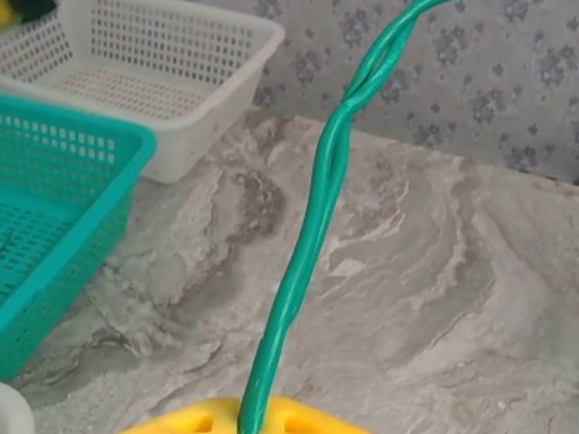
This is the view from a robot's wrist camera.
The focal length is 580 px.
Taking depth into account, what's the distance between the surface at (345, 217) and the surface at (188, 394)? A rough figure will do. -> approximately 25cm
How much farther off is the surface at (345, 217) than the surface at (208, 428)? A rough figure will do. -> approximately 52cm
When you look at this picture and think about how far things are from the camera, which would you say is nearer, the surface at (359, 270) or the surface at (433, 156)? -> the surface at (359, 270)
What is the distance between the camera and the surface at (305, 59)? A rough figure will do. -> approximately 77cm
